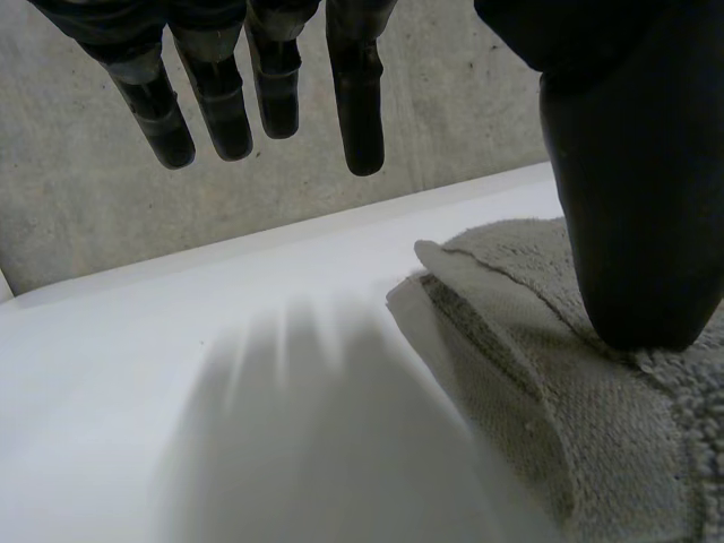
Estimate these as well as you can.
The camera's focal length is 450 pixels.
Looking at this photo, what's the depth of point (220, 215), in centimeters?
60.2 centimetres.
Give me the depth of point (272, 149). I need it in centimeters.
58.8 centimetres.
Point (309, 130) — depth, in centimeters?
58.9 centimetres.
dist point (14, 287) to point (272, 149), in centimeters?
38.3 centimetres.
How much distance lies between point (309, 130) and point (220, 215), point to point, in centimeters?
16.6 centimetres.
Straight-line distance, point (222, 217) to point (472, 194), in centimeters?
33.0 centimetres.
